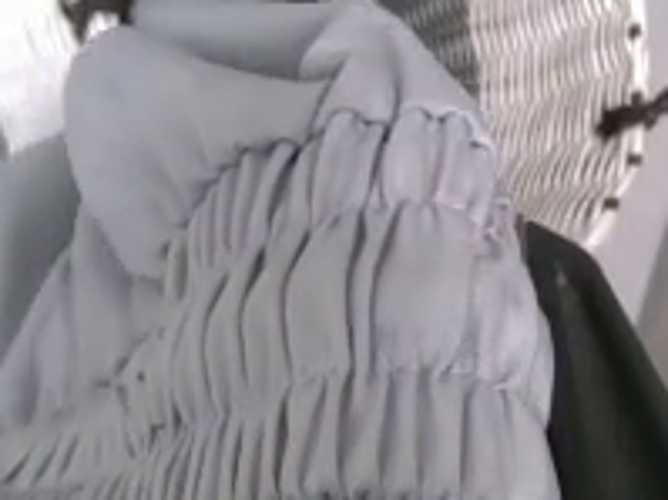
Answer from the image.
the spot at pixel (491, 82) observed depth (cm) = 66.6
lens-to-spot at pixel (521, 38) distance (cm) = 64.7
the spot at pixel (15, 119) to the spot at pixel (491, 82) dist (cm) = 29.2
